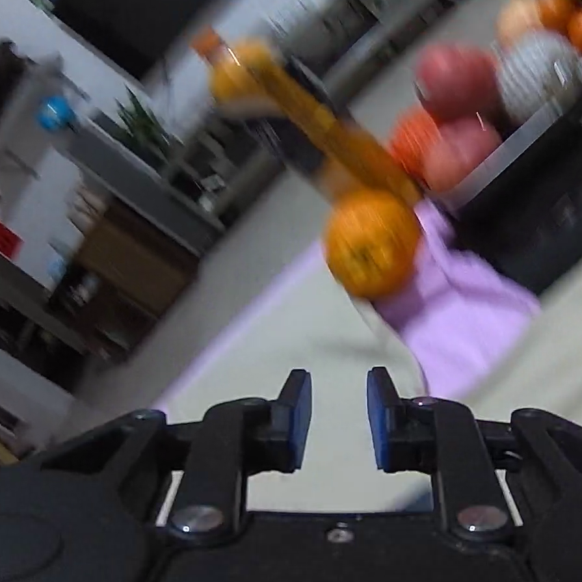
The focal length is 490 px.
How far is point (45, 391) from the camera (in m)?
3.31
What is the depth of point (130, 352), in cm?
267.6
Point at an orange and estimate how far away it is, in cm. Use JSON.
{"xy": [374, 234], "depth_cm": 40.7}
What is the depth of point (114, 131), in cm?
223.7
